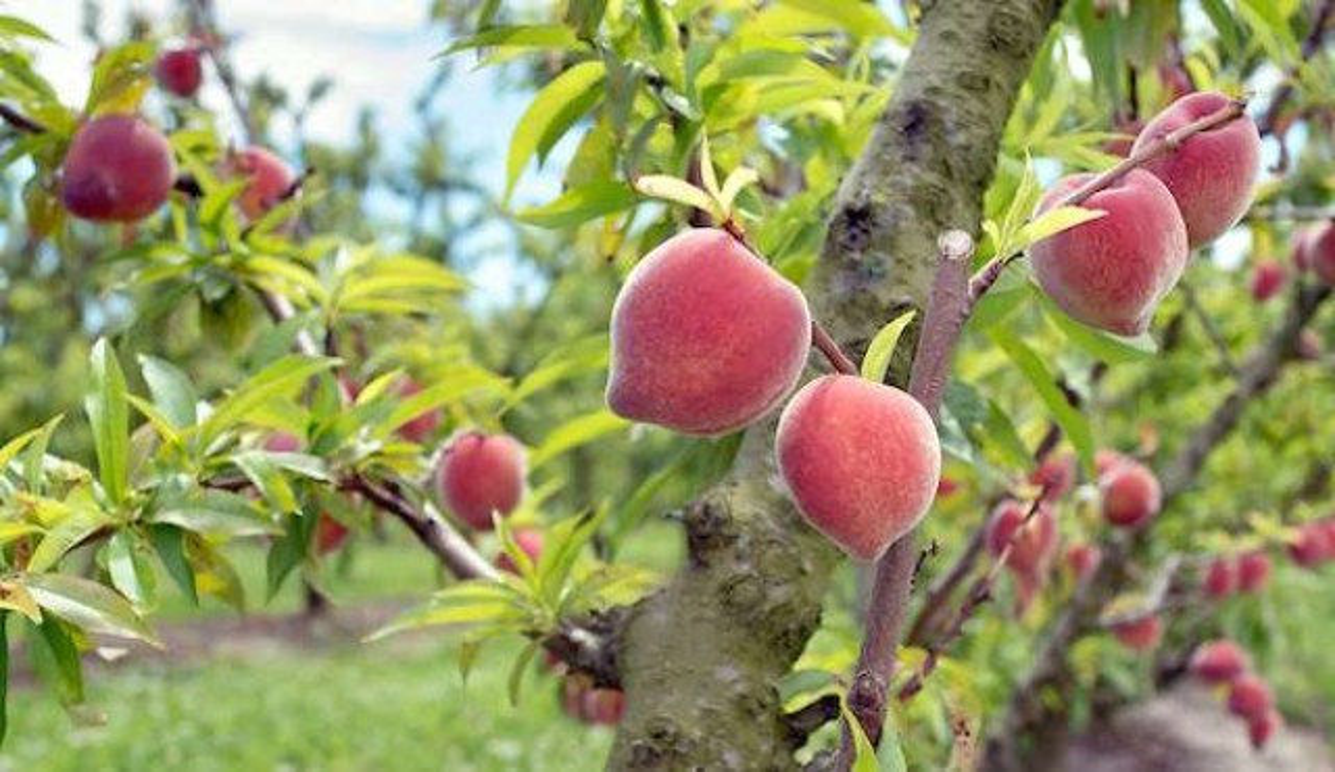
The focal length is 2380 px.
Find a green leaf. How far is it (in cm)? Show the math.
Position in the image: (109, 420)
Opposite edges: (103, 339), (117, 503)
Size in the image = sqrt((117 - 103)^2 + (503 - 339)^2) = 165 px
Actual size: about 7.4 cm
Depth = focal length * actual size / size in the image = 2380 * 7.4 / 165 = 106.7 cm
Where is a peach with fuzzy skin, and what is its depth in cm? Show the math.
Position in the image: (706, 336)
Opposite edges: (622, 416), (772, 270)
Size in the image = sqrt((772 - 622)^2 + (416 - 270)^2) = 209 px
Actual size: about 7.3 cm
Depth = focal length * actual size / size in the image = 2380 * 7.3 / 209 = 83.1 cm
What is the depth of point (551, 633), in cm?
112.9
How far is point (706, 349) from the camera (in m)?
0.821
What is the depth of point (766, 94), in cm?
113.9
